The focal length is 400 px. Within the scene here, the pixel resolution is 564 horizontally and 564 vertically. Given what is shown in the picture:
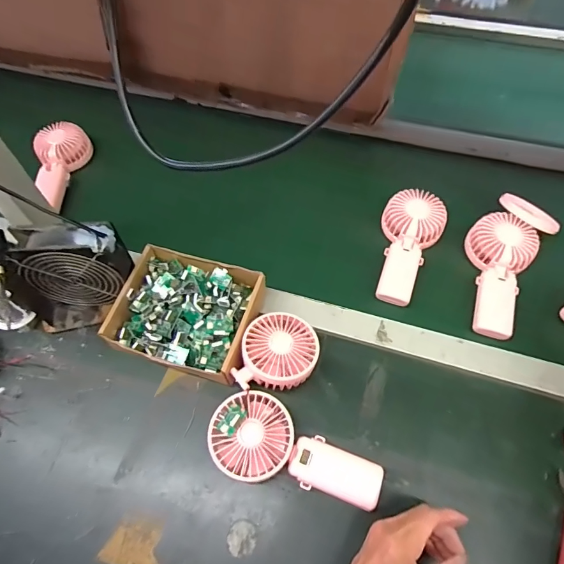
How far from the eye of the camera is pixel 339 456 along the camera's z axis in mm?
414

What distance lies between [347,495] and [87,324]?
38.2 centimetres

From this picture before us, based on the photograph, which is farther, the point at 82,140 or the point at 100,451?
the point at 82,140

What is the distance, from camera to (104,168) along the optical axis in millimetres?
713

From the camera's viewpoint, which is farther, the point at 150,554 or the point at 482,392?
the point at 482,392

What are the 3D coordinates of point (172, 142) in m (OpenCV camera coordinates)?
(-0.228, -0.290, 0.826)

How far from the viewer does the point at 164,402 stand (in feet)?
1.56

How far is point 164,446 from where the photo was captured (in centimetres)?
44.9

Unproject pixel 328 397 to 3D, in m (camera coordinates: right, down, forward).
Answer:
(0.055, 0.138, 0.473)

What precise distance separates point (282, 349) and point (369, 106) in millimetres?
483

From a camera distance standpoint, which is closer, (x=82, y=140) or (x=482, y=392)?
(x=482, y=392)

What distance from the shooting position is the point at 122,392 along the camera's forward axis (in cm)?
48.3

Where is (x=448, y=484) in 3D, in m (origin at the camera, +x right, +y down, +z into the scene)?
(0.180, 0.219, 0.429)

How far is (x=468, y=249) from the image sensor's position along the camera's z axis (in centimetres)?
55.9

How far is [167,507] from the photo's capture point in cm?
41.7

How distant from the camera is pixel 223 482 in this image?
43.0 centimetres

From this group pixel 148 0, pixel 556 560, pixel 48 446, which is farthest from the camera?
pixel 148 0

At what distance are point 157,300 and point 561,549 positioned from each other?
0.50 metres

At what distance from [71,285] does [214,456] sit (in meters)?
0.27

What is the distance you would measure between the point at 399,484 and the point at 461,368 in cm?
15.7

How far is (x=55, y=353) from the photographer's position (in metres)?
0.51

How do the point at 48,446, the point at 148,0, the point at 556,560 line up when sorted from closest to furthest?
the point at 556,560
the point at 48,446
the point at 148,0

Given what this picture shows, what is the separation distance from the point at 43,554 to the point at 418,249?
554 millimetres
